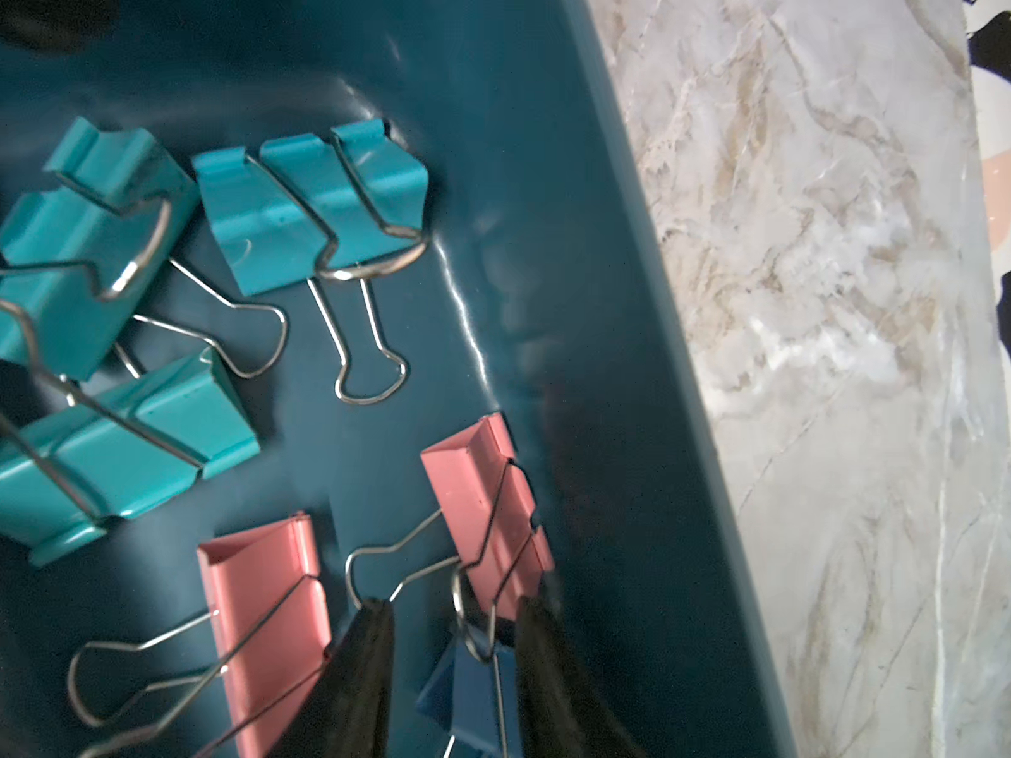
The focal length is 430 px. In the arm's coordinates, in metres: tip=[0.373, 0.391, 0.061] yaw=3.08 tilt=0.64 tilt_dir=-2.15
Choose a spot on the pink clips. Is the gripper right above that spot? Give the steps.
Pink clips: at (488, 505)
Going straight down, the gripper lands at: (416, 564)
Error right in the image: about 0.017 m
Error up in the image: about 0.019 m
Image right, in the arm's axes = (cos(yaw), sin(yaw)) = (cos(3.08), sin(3.08)) = (-0.998, 0.062)
Image up, in the arm's axes = (-sin(yaw), cos(yaw)) = (-0.062, -0.998)
Move = error right * image right + error up * image up = 0.017 * (-0.998, 0.062) + 0.019 * (-0.062, -0.998) = (-0.018, -0.018) m
Target = tip + move = (0.373, 0.391) + (-0.018, -0.018) = (0.355, 0.373) m
Length of the move = sqrt((-0.018)^2 + (-0.018)^2) = 0.025 m
Lined up (within 0.02 m)? 0.025 >= 0.02, so no
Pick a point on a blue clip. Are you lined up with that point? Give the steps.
Blue clip: at (468, 697)
Going straight down, the gripper lands at: (416, 564)
Error right in the image: about 0.013 m
Error up in the image: about -0.031 m
Image right, in the arm's axes = (cos(yaw), sin(yaw)) = (cos(3.08), sin(3.08)) = (-0.998, 0.062)
Image up, in the arm's axes = (-sin(yaw), cos(yaw)) = (-0.062, -0.998)
Move = error right * image right + error up * image up = 0.013 * (-0.998, 0.062) + (-0.031) * (-0.062, -0.998) = (-0.011, 0.032) m
Target = tip + move = (0.373, 0.391) + (-0.011, 0.032) = (0.362, 0.423) m
Length of the move = sqrt((-0.011)^2 + 0.032^2) = 0.034 m
Lined up (within 0.02 m)? 0.034 >= 0.02, so no
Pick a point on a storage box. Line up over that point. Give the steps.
Storage box: at (611, 329)
Going straight down, the gripper lands at: (416, 564)
Error right in the image: about 0.028 m
Error up in the image: about 0.061 m
Image right, in the arm's axes = (cos(yaw), sin(yaw)) = (cos(3.08), sin(3.08)) = (-0.998, 0.062)
Image up, in the arm's axes = (-sin(yaw), cos(yaw)) = (-0.062, -0.998)
Move = error right * image right + error up * image up = 0.028 * (-0.998, 0.062) + 0.061 * (-0.062, -0.998) = (-0.032, -0.059) m
Target = tip + move = (0.373, 0.391) + (-0.032, -0.059) = (0.341, 0.332) m
Length of the move = sqrt((-0.032)^2 + (-0.059)^2) = 0.067 m
Already lined up (within 0.02 m)? 0.067 >= 0.02, so no
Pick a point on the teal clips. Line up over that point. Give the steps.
Teal clips: at (87, 263)
Going straight down, the gripper lands at: (416, 564)
Error right in the image: about -0.078 m
Error up in the image: about 0.071 m
Image right, in the arm's axes = (cos(yaw), sin(yaw)) = (cos(3.08), sin(3.08)) = (-0.998, 0.062)
Image up, in the arm's axes = (-sin(yaw), cos(yaw)) = (-0.062, -0.998)
Move = error right * image right + error up * image up = -0.078 * (-0.998, 0.062) + 0.071 * (-0.062, -0.998) = (0.073, -0.076) m
Target = tip + move = (0.373, 0.391) + (0.073, -0.076) = (0.446, 0.315) m
Length of the move = sqrt(0.073^2 + (-0.076)^2) = 0.105 m
Already lined up (within 0.02 m)? 0.105 >= 0.02, so no
